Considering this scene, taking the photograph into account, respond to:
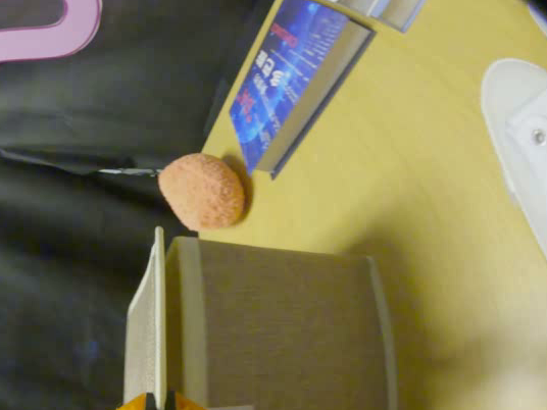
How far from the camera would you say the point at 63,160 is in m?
0.770

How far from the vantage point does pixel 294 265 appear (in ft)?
0.720

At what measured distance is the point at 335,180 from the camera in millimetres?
363

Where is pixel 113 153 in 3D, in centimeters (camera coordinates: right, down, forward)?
(-42.0, -17.6, 83.2)

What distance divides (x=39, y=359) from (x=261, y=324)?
0.627 meters

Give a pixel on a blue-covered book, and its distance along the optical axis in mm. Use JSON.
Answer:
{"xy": [292, 79], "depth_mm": 381}

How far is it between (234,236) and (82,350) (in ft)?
1.409

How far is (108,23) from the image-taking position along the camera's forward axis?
55.2 cm

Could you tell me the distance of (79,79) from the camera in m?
0.636

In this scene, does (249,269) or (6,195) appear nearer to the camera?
(249,269)

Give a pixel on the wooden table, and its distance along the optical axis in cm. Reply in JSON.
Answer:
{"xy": [419, 191], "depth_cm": 26.4}

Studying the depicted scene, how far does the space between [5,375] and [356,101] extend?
822 millimetres

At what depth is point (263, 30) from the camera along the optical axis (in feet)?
1.836

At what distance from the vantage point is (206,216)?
496 millimetres

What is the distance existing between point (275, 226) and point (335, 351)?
27.4cm

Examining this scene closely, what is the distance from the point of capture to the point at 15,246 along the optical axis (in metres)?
0.597

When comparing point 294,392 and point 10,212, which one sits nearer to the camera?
point 294,392

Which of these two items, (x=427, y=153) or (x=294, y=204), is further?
(x=294, y=204)

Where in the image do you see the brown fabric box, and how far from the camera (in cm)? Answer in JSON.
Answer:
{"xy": [287, 354], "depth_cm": 17.7}

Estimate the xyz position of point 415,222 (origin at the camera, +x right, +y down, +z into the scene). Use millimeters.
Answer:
(120, 11, 263)
